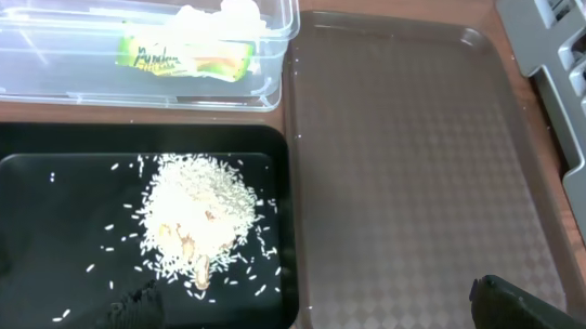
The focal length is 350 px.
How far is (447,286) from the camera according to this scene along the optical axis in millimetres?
331

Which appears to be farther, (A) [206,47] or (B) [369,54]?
(B) [369,54]

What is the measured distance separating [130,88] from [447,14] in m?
0.44

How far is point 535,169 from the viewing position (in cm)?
40.5

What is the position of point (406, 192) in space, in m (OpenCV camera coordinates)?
(0.122, 0.030, 0.370)

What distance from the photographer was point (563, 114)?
407 millimetres

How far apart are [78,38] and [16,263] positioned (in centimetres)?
19.0

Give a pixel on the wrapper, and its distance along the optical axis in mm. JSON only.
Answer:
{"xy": [186, 56], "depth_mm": 326}

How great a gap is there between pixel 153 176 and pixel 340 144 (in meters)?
0.19

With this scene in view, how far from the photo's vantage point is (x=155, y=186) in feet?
1.10

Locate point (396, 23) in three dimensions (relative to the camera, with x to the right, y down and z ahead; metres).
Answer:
(0.142, -0.192, 0.472)

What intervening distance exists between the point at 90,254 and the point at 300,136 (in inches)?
8.75

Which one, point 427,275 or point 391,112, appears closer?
point 427,275

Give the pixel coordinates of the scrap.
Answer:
[221, 16]

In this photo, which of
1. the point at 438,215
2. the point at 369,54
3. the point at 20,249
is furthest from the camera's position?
the point at 369,54

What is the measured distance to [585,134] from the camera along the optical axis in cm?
38.0

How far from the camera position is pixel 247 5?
0.39 m

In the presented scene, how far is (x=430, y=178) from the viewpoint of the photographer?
38.1 cm

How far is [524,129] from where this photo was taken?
432 millimetres
